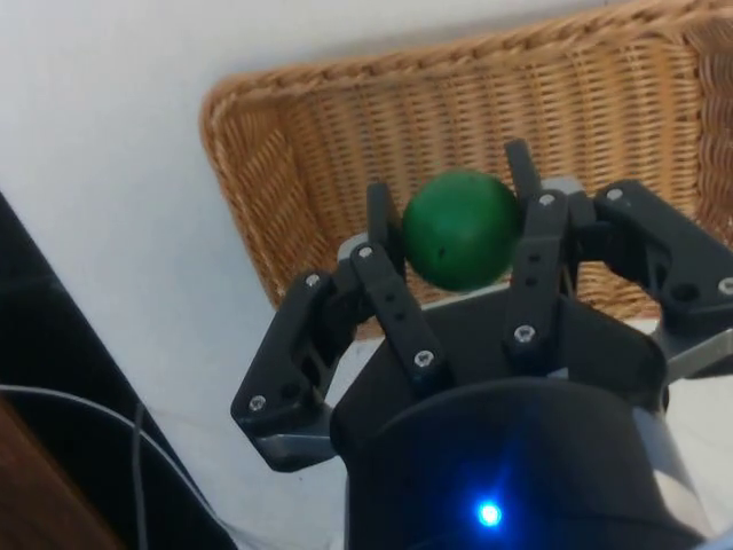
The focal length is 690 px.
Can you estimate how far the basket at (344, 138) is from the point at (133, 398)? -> about 42.4 cm
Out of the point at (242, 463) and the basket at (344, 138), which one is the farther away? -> the point at (242, 463)
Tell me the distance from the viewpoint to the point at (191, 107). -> about 44.2 cm
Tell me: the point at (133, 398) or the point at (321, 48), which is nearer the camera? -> the point at (321, 48)
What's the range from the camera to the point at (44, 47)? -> about 43.0 cm
